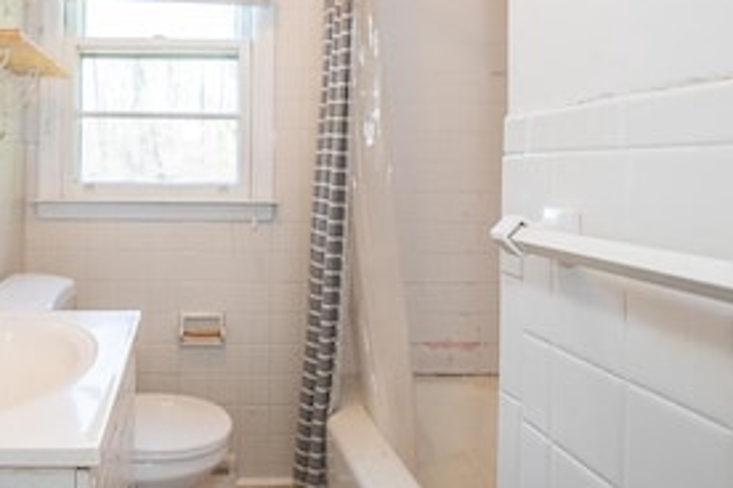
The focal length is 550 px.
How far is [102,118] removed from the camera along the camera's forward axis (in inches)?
68.8

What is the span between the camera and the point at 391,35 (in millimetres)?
2053

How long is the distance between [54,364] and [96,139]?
1.05 metres

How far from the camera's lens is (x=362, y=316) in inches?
70.8

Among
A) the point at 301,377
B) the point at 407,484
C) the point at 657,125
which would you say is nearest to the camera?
the point at 657,125

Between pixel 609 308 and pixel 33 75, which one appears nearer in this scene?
pixel 609 308

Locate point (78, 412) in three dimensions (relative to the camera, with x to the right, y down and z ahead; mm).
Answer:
(-391, 227, 696)

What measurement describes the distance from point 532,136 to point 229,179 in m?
1.35

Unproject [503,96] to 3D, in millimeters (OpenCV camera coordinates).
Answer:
(443, -555, 2166)

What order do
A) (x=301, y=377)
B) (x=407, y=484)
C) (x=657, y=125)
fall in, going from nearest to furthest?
(x=657, y=125) → (x=407, y=484) → (x=301, y=377)

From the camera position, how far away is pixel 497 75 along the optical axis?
2.18 meters

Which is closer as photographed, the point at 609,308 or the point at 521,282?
the point at 609,308

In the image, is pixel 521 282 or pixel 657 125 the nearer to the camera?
pixel 657 125

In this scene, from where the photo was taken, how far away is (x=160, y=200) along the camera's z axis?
1824mm

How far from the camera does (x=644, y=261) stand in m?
0.54

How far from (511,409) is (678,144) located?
423mm

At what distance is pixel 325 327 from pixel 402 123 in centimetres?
81

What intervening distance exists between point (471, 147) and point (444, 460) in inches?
42.0

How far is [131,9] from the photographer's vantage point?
1.73 m

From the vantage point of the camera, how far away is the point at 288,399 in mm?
2063

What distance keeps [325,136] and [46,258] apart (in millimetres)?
1060

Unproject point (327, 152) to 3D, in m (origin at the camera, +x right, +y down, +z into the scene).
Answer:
(-0.15, -0.31, 1.79)

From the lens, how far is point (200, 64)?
1854mm
